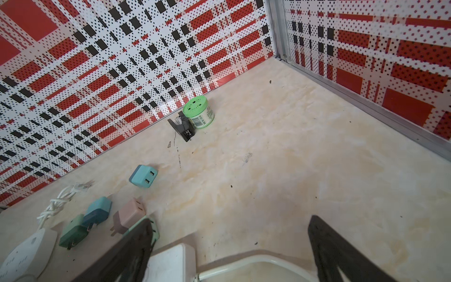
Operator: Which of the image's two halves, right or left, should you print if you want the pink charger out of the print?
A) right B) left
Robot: A) right
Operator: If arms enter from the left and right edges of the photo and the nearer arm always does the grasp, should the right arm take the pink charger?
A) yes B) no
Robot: B) no
